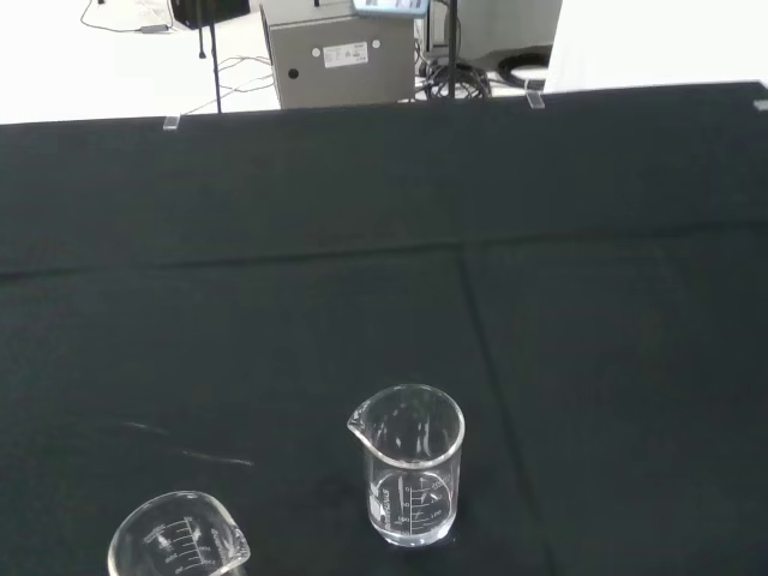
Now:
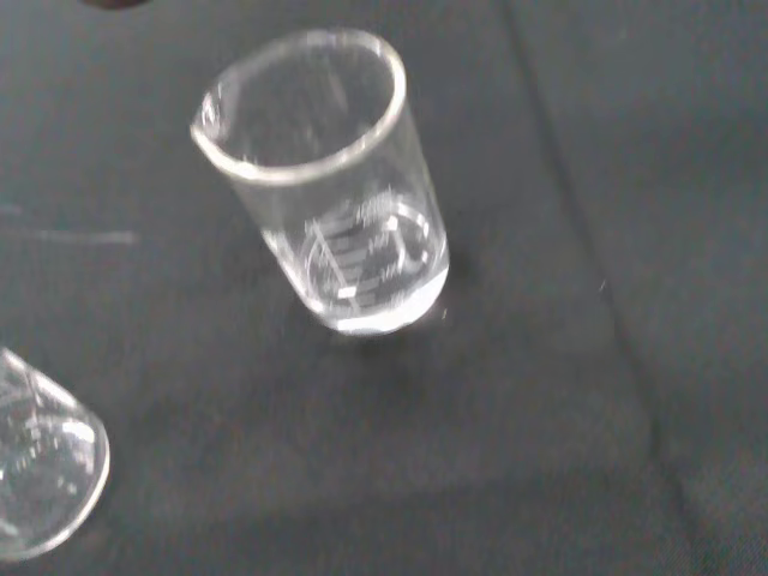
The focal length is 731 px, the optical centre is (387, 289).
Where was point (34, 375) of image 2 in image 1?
[232, 553]
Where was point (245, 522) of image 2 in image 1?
out of view
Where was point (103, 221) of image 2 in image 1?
[229, 448]
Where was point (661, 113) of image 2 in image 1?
[571, 433]
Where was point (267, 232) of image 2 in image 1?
[371, 483]
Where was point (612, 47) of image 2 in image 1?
[544, 385]
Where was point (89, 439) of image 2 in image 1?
out of view
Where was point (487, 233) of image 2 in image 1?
[476, 492]
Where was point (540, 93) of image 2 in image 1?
[504, 407]
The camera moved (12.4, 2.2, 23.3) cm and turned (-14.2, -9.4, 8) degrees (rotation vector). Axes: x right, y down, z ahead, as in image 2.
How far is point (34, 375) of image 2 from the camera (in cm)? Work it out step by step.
In image 1: (232, 553)
Lens distortion: small
With the camera's turn undone = (232, 553) rotated by (14.2, 9.4, -8) degrees = (383, 368)
Parallax in x = 383 - 34 = 349 px
Pixels from centre = 383 - 387 = -4 px
Depth = (focal length · move right - pixels from centre · move ahead) / parallax = (731 · 12.4 - (-4) · 23.3) / 349 = (9064.4 - (-93.2)) / 349 = 9157.6 / 349 = 26.2 cm
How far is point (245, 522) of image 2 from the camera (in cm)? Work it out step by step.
In image 1: out of view, so can't triangulate
Depth by eye ≈ 25.7 cm
